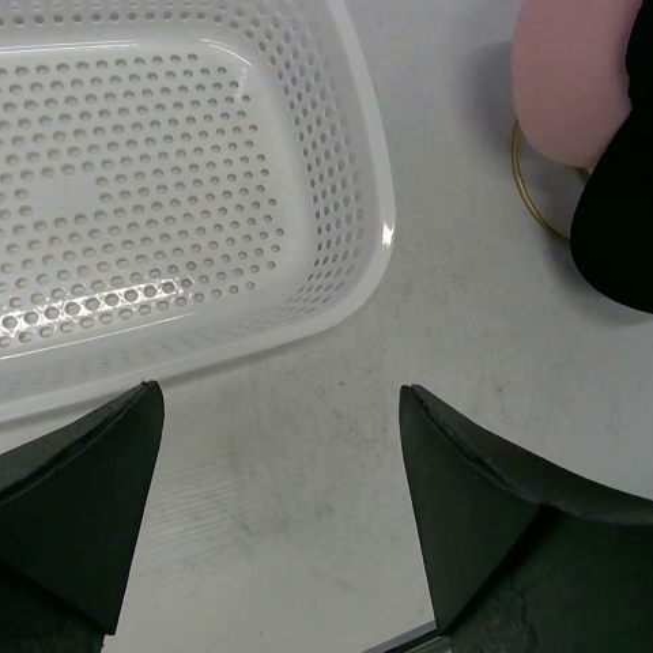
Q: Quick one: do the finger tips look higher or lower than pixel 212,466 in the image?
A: higher
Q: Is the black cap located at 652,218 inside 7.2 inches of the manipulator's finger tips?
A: no
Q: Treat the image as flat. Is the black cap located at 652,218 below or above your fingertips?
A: above
